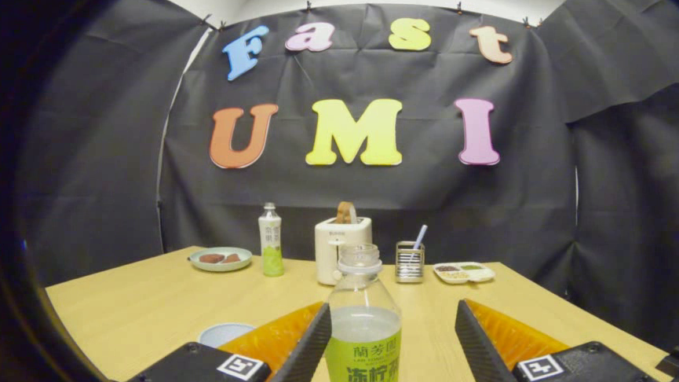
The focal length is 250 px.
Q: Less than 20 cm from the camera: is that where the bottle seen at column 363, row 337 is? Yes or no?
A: yes
